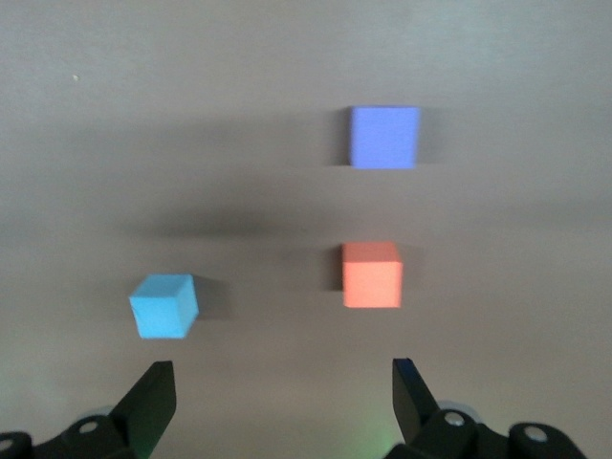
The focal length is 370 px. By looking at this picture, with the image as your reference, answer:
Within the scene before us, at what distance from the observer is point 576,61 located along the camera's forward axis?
0.386 metres

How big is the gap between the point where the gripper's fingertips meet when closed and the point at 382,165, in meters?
0.264

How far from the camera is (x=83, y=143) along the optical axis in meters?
0.444

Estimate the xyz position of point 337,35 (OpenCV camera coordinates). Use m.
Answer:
(0.030, -0.206, 0.388)

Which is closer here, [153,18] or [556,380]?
[153,18]

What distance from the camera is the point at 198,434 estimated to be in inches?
24.57

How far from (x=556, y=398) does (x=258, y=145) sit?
576mm

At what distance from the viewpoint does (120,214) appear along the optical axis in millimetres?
478

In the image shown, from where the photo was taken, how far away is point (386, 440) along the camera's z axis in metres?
0.609

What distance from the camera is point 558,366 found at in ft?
1.758

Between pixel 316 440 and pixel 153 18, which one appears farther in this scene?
pixel 316 440

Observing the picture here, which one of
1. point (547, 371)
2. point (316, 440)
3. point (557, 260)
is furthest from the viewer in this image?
point (316, 440)

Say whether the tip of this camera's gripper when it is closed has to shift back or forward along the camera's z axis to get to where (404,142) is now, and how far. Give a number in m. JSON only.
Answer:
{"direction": "forward", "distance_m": 0.204}

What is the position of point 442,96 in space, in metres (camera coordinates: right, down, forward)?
(0.147, -0.149, 0.405)

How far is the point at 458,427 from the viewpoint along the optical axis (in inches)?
3.91

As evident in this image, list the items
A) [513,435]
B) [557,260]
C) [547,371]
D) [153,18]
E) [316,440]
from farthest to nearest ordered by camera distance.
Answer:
[316,440]
[547,371]
[557,260]
[153,18]
[513,435]

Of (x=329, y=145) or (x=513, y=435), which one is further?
(x=329, y=145)

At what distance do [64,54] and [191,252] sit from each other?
26.7cm

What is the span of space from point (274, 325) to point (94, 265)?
265mm

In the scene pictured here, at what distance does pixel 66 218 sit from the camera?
482 mm

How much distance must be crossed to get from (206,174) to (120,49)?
0.162 meters

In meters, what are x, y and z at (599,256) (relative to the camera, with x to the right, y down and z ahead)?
(0.371, 0.033, 0.468)

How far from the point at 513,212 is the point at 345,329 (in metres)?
0.268

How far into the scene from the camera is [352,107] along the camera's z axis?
41.4 cm

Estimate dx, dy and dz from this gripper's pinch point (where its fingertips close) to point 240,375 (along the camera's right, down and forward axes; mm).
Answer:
(-94, 163, 406)

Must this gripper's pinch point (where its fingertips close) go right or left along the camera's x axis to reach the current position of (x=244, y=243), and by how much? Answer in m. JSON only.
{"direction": "left", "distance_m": 0.073}

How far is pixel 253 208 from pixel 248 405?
13.25 inches
